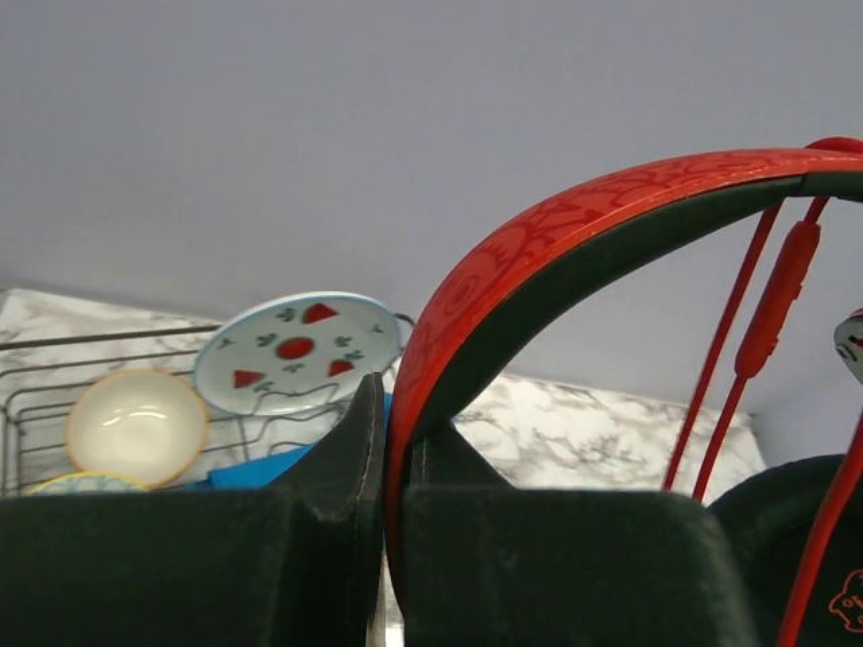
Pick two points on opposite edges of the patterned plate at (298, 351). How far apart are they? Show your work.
True size ≈ 20.2 cm
Edges: (193, 379), (398, 328)
Size in the image = √((398 - 193)² + (379 - 328)²) = 211 px
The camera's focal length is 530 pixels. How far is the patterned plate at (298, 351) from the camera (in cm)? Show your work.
Distance from the camera = focal length × true size / size in the image = 530 × 20.2 / 211 = 50.7 cm
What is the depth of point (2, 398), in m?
0.499
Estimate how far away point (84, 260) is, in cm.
54.5
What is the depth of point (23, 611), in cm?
3.0
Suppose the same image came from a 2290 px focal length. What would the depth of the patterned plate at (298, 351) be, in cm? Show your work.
Distance from the camera = focal length × true size / size in the image = 2290 × 20.2 / 211 = 219.2 cm
